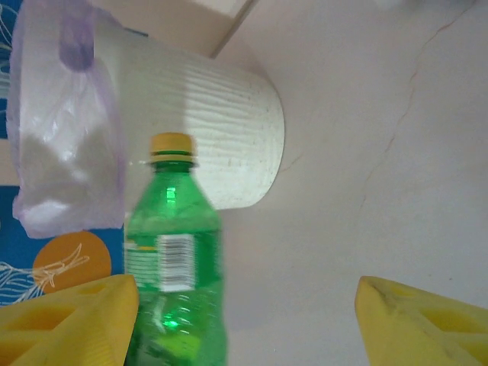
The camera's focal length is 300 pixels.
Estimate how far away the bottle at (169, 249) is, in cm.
17.7
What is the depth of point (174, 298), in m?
0.164
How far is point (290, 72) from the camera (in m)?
0.413
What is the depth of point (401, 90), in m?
0.275
